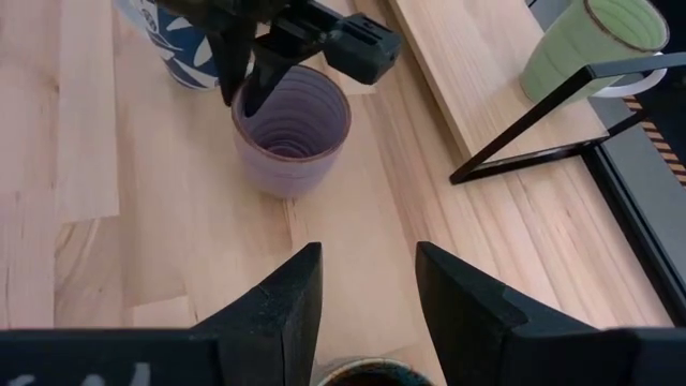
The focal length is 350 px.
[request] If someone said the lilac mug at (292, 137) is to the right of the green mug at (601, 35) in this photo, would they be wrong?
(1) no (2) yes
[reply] 2
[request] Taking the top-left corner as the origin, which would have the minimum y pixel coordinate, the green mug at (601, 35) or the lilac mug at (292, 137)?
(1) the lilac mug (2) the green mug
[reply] 2
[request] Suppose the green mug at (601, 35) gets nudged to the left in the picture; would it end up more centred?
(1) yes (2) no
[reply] 1
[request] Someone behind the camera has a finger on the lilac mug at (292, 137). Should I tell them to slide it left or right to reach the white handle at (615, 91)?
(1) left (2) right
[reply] 2
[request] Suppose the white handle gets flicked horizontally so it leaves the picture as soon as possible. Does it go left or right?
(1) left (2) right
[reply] 2
